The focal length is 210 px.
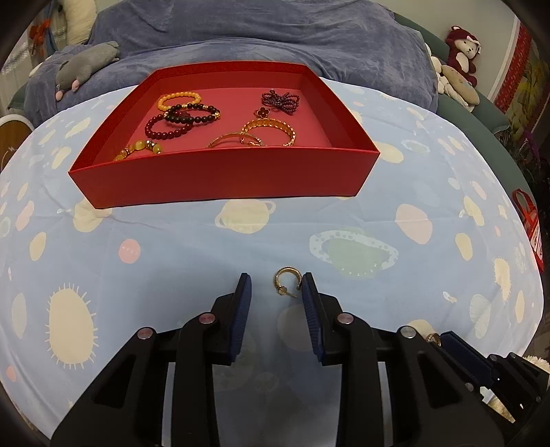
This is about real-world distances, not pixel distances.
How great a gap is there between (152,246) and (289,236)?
9.8 centimetres

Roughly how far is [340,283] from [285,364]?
6.3cm

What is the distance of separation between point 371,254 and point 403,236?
0.041m

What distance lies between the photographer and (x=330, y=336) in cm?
7.0

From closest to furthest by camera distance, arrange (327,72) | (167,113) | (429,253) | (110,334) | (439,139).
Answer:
(110,334), (429,253), (167,113), (439,139), (327,72)

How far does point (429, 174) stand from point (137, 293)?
1.079ft

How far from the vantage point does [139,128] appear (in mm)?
207

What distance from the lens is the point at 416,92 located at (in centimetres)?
73.3

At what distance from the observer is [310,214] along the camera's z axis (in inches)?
6.28

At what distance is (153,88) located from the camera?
0.757 ft

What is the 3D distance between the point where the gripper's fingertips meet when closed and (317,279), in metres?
0.027

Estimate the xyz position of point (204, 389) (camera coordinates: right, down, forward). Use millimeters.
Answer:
(-20, 47, 44)

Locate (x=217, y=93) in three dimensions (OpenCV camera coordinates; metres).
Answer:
(-0.087, -0.196, 0.268)

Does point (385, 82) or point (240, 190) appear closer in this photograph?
point (240, 190)

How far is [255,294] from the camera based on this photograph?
12.3cm

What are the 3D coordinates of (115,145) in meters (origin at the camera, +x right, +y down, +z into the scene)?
(-0.169, -0.082, 0.165)

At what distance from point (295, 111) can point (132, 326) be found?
0.939ft

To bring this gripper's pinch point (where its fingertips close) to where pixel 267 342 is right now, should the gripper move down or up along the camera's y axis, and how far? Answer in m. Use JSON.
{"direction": "down", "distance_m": 0.033}

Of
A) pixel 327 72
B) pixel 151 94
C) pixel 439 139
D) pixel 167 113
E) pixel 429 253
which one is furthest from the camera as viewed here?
pixel 327 72

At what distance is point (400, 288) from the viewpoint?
0.433 ft

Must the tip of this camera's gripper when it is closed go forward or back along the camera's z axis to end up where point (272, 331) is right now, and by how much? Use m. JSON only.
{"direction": "back", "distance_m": 0.019}

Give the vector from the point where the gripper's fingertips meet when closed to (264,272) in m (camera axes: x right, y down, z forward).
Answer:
(-0.006, -0.004, 0.001)

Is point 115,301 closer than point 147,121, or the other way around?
point 115,301

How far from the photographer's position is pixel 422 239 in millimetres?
159

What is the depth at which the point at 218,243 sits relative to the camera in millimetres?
138

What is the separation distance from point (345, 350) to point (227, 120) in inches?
9.66

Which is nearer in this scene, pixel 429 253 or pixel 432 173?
pixel 429 253
